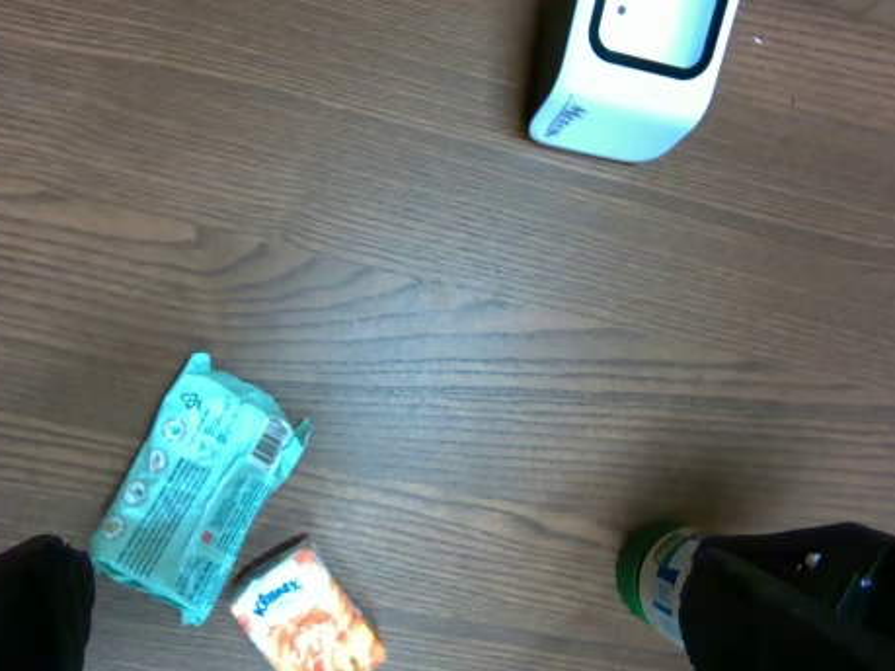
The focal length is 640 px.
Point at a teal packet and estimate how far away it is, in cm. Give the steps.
Pixel: (225, 445)
Edge pixels: (139, 588), (254, 389)
Size in the image = sqrt((254 - 139)**2 + (588 - 389)**2) = 230 px
Real size ~ 11.4 cm
Depth = focal length * real size / size in the image = 640 * 11.4 / 230 = 31.7 cm
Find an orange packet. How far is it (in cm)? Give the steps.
Pixel: (303, 623)
Edge pixels: (265, 656), (347, 596)
Size in the image = sqrt((347 - 265)**2 + (656 - 596)**2) = 102 px
Real size ~ 5.2 cm
Depth = focal length * real size / size in the image = 640 * 5.2 / 102 = 32.6 cm
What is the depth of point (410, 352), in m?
0.374
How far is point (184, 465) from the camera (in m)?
0.328
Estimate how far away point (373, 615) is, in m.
0.362
